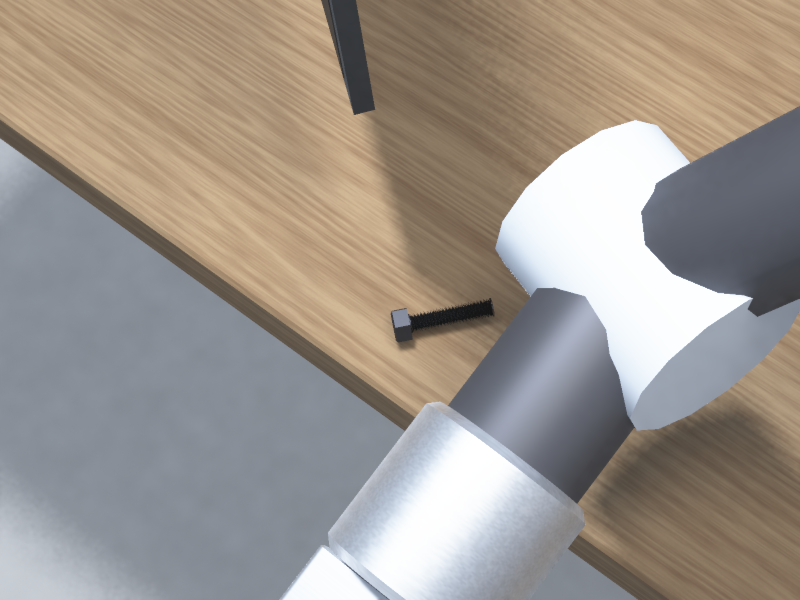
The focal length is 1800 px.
So how far is point (628, 174) from the bolt seen at (437, 317)?
Answer:
19.2cm
Going by depth from the camera, is the bolt seen at (437, 317) the nearer one relative to point (338, 570)? Return a boolean.
Answer:
false
Can you tell me whether point (622, 454) or point (641, 352) is closer to the camera?
Answer:
point (641, 352)
Depth of point (289, 509) minus depth of point (628, 174)?
Answer:
103.2cm
What's the camera depth reading for point (338, 39)?
Answer:
61.1cm
What distance separates point (97, 201) from the camera?
Answer:
78.3cm
